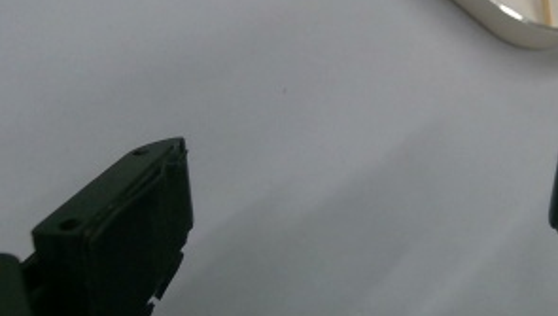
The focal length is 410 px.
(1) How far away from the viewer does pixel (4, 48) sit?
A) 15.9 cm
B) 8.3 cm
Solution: A
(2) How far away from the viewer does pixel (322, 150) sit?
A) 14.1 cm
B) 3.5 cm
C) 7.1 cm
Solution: A
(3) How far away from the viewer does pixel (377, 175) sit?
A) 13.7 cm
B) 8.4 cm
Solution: A
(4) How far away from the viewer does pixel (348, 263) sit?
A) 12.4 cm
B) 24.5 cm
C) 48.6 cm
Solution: A
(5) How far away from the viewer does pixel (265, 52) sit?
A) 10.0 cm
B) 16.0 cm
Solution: B
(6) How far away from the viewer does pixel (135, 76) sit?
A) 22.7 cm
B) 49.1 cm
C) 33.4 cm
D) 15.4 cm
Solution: D
